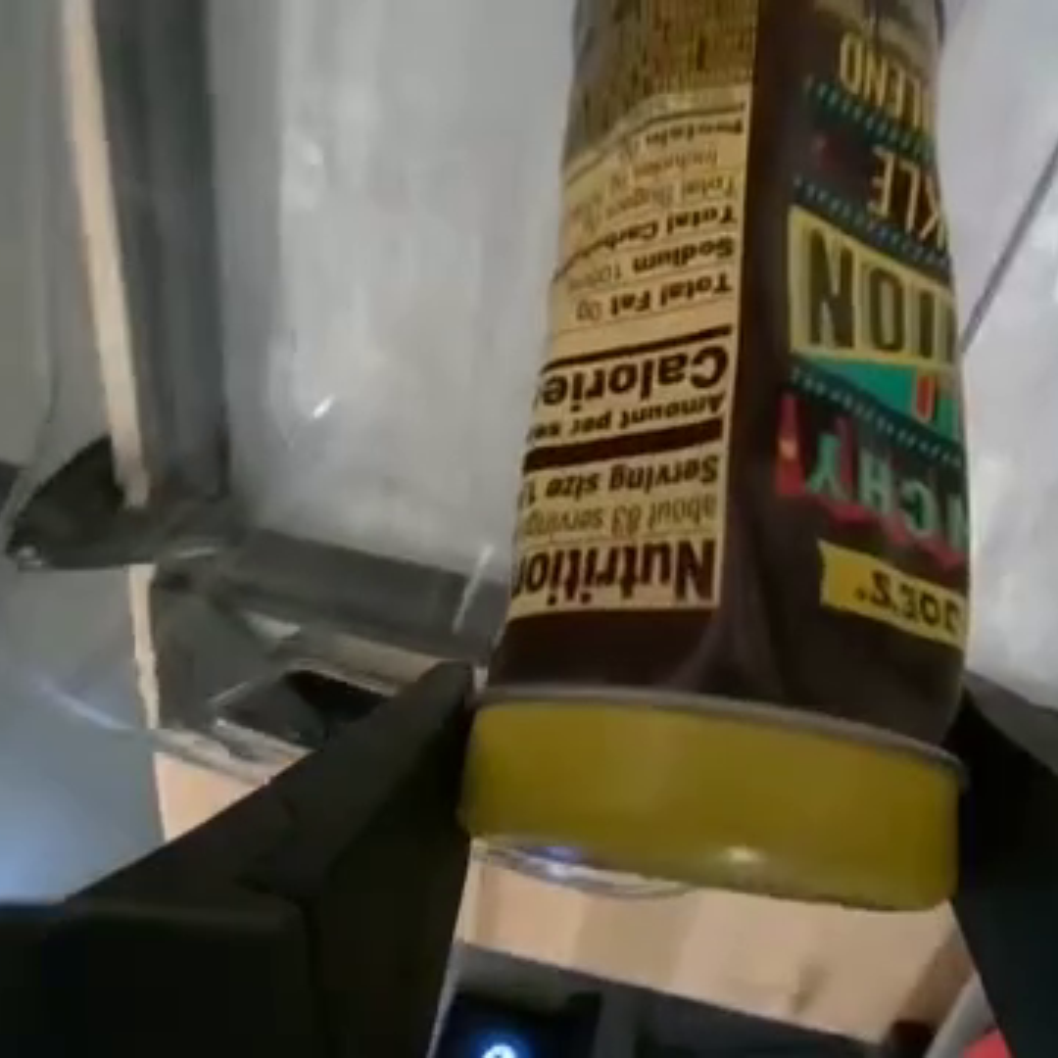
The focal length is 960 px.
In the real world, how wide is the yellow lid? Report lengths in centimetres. It measures about 1.4 centimetres.
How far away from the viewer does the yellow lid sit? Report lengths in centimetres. About 7.6 centimetres from the camera.
